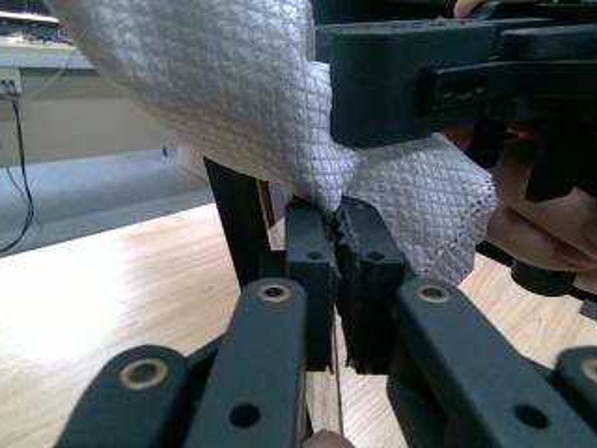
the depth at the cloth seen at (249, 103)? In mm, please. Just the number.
100
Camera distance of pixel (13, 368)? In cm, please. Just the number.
33.7
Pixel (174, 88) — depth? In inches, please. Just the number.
4.2
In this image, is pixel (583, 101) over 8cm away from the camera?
yes
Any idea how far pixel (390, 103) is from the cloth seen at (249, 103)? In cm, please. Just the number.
3.9
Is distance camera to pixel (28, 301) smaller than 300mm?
no
